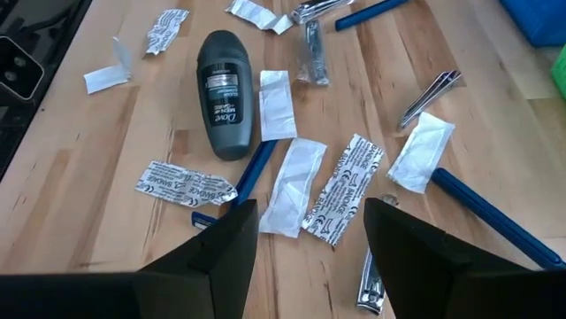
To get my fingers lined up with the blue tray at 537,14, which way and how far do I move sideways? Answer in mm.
221 millimeters right.
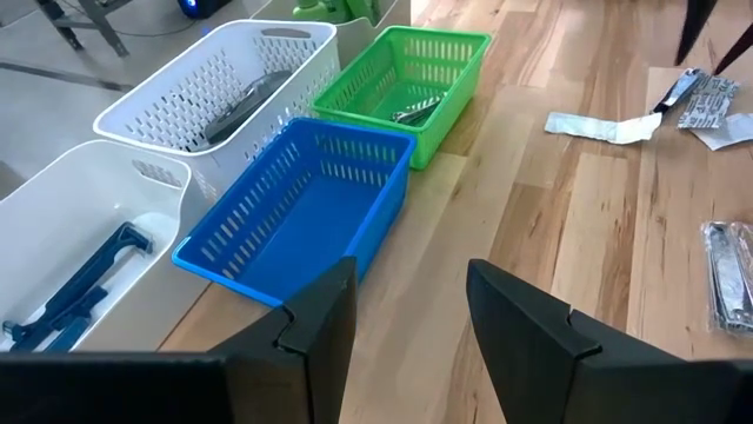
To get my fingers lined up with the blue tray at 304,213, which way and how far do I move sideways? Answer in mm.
73 millimeters left.
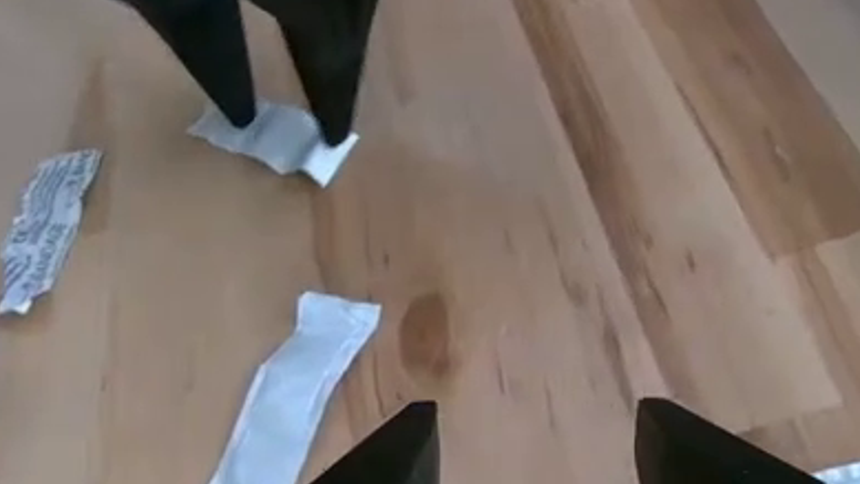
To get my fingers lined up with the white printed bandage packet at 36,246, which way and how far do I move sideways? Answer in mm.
188 millimeters left.
